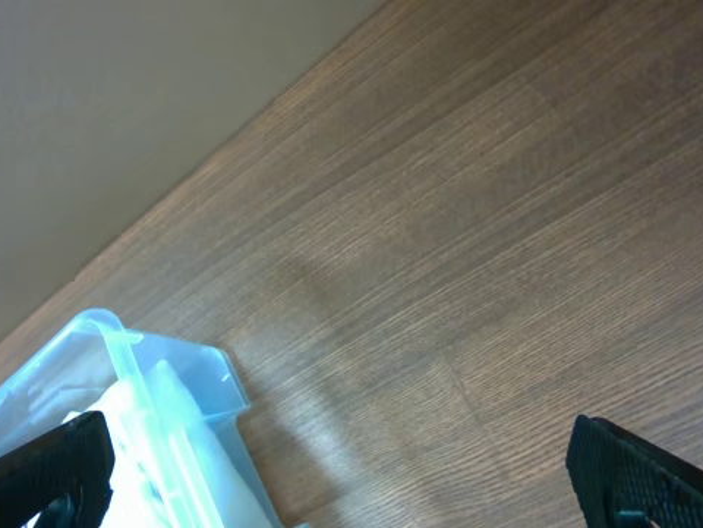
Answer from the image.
<question>sideways move needed to align with the container at <158, 382>?
[A] left by 12.8 cm [B] right by 12.8 cm</question>
<answer>[A] left by 12.8 cm</answer>
<question>how far forward along the approach axis is the container at <158, 382> relative to the finger tips
[A] 35.5 cm [B] 17.8 cm [C] 50.1 cm [D] 25.1 cm</question>
<answer>[B] 17.8 cm</answer>
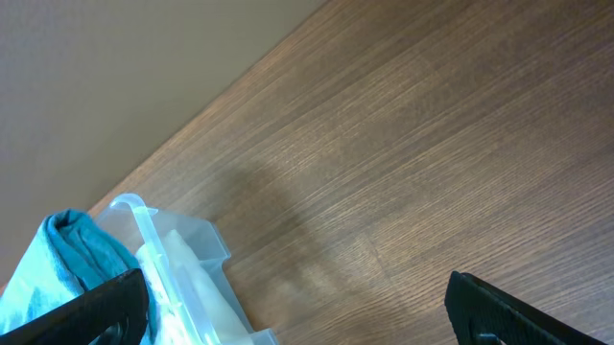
<question>sideways move needed to align with the container at <141, 224>?
[A] left by 16.2 cm [B] right by 16.2 cm</question>
<answer>[A] left by 16.2 cm</answer>
<question>how far forward along the approach axis is the container at <141, 224> relative to the finger tips
[A] 18.3 cm [B] 8.2 cm [C] 12.3 cm</question>
<answer>[A] 18.3 cm</answer>
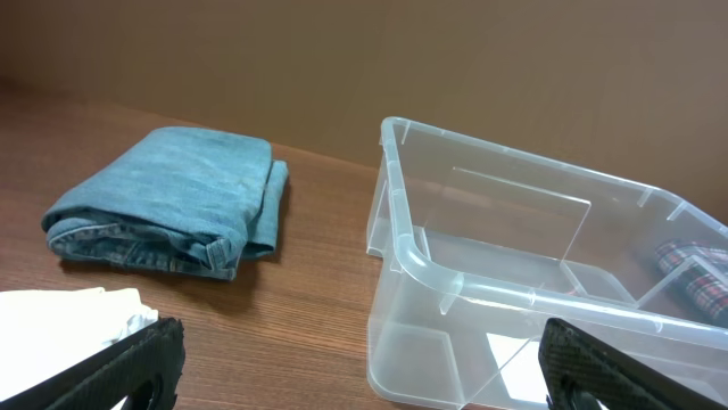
<question>sideways move needed to align with the container at <514, 237>?
[A] right by 20.0 cm [B] left by 20.0 cm</question>
<answer>[A] right by 20.0 cm</answer>
<question>how far forward along the approach axis is the container at <514, 237> relative to the finger tips
[A] 35.6 cm [B] 53.5 cm</question>
<answer>[A] 35.6 cm</answer>
